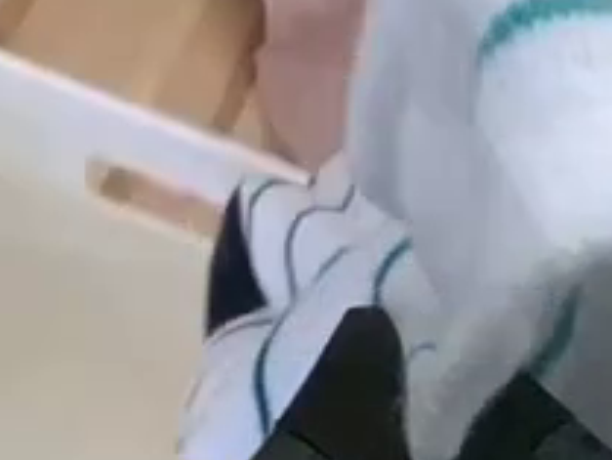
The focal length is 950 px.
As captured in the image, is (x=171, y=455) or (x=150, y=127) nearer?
(x=150, y=127)

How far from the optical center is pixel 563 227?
7.8 centimetres

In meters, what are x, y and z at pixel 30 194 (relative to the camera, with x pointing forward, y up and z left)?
(0.283, 0.011, 0.083)

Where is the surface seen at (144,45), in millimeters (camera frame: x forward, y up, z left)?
(490, 96, 84)

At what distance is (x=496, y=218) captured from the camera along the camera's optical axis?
0.280 ft

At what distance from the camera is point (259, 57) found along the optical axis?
0.50 m

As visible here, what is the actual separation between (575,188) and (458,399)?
0.065 ft

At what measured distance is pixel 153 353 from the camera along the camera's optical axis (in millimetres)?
380

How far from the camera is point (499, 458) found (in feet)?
0.23

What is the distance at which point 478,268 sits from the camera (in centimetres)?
8.7

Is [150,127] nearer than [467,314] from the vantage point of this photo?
No

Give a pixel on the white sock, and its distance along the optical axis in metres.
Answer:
(428, 370), 0.087 metres

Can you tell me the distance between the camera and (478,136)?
0.09 meters

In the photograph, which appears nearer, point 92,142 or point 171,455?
point 92,142

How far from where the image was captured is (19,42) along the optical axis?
1.542 ft

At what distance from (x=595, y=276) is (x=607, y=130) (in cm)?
1.2
